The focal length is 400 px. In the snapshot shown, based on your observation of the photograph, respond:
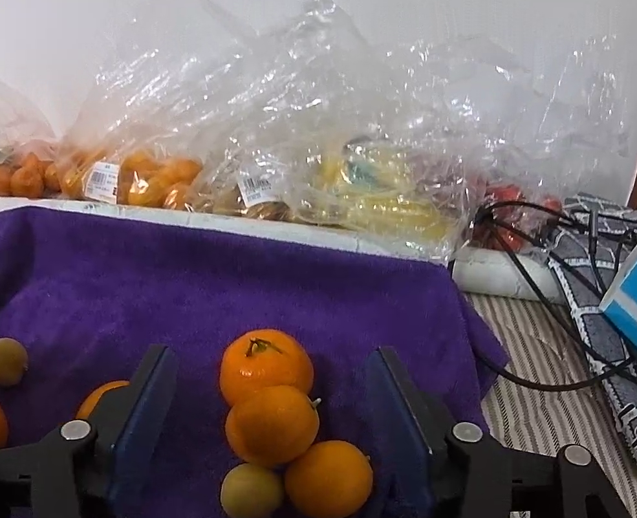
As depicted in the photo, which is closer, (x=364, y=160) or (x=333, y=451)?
(x=333, y=451)

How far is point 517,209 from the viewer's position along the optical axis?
11.22 inches

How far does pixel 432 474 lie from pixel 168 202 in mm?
308

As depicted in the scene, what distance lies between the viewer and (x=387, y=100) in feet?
1.020

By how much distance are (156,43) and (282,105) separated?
0.134 m

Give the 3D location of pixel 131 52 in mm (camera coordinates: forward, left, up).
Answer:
(311, 172, 197)

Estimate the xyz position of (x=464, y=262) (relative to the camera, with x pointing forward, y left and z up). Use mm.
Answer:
(270, -104, -3)

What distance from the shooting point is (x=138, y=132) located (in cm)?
34.8

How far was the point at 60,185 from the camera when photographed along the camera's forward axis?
35.7cm

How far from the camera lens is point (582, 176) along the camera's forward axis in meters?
0.389

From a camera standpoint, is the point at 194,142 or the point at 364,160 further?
the point at 194,142

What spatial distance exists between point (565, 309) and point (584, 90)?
213 millimetres

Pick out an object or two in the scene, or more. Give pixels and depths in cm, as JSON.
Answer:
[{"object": "small green fruit", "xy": [251, 492], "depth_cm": 13.2}]

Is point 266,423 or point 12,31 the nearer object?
point 266,423

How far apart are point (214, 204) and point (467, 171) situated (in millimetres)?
193

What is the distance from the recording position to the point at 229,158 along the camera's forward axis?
0.334m

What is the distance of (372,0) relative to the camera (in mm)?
327

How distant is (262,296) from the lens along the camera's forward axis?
250 millimetres
